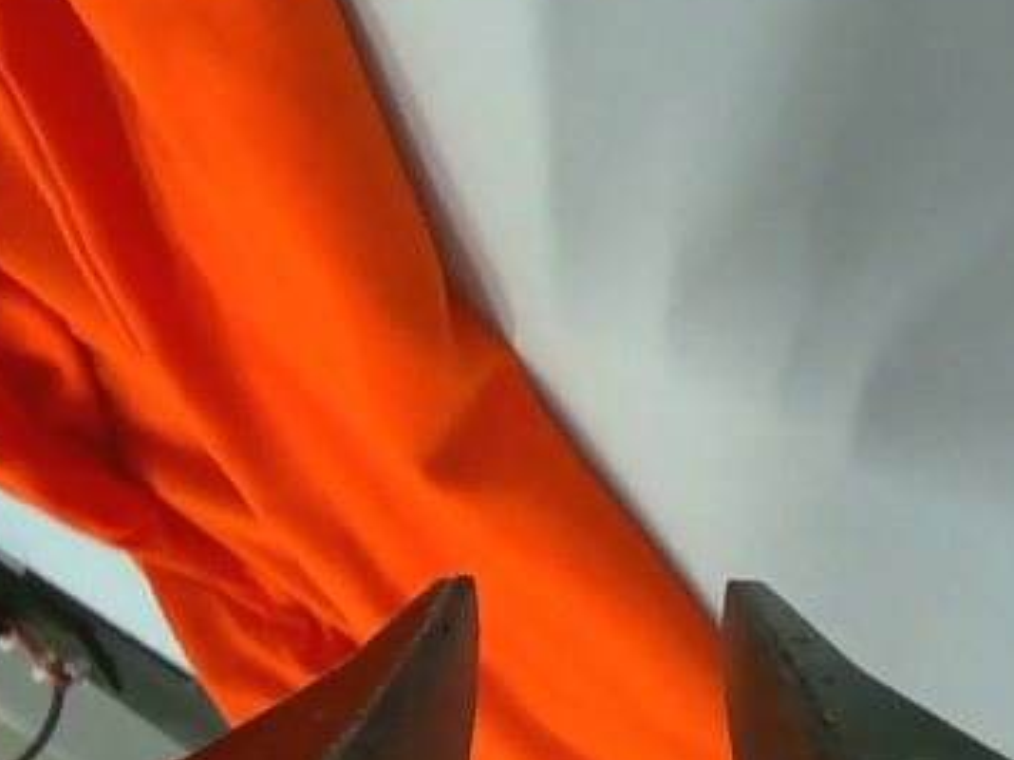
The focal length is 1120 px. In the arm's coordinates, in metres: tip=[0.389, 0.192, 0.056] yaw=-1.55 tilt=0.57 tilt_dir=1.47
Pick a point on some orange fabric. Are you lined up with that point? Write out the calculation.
Orange fabric: pixel (21, 15)
Where the gripper would land: (742, 376)
Gap right in the picture ≈ -0.130 m
Gap up in the picture ≈ 0.033 m
Picture right, in the arm's axes = (cos(yaw), sin(yaw)) = (cos(-1.55), sin(-1.55)) = (0.021, -1.000)
Picture up, in the arm's axes = (-sin(yaw), cos(yaw)) = (1.000, 0.021)
Move = gap right × picture right + gap up × picture up = -0.130 × (0.021, -1.000) + 0.033 × (1.000, 0.021) = (0.030, 0.131) m
Target = tip + move = (0.389, 0.192) + (0.030, 0.131) = (0.419, 0.323) m
Distance to move = √(0.030² + 0.131²) = 0.134 m
Lined up (within 0.02 m)? 0.134 ≥ 0.02, so no
